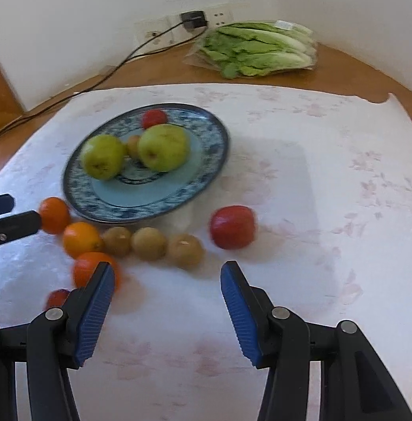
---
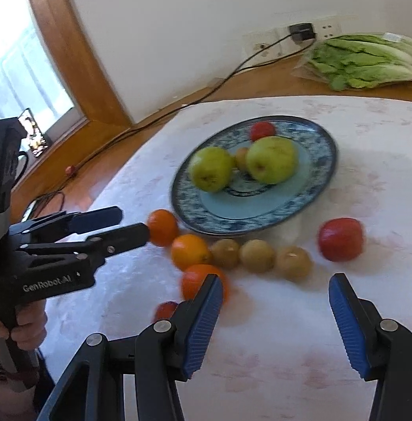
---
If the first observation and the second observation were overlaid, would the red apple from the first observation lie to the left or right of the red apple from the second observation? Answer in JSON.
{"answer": "left"}

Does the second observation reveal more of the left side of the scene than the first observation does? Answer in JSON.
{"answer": "yes"}

